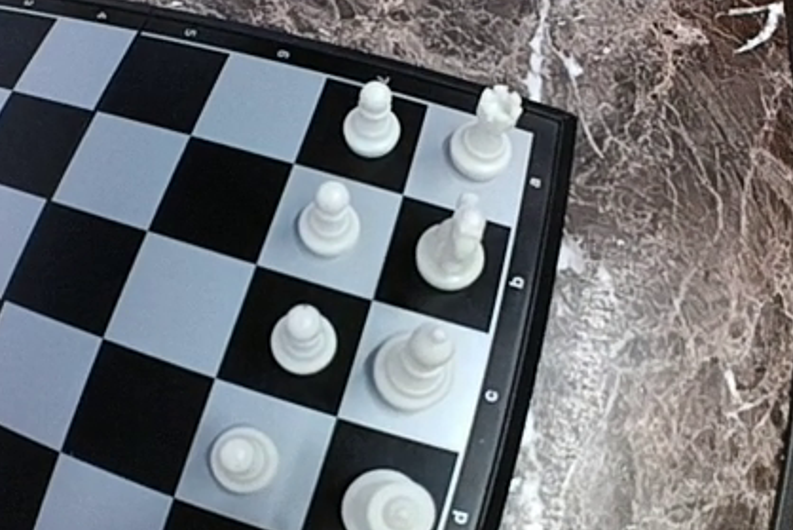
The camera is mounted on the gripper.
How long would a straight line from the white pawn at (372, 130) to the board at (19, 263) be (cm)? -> About 10.5 cm
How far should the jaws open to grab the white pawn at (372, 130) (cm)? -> About 1.5 cm
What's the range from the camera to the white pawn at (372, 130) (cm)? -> About 17.6 cm
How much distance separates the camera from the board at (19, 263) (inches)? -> About 6.6 in
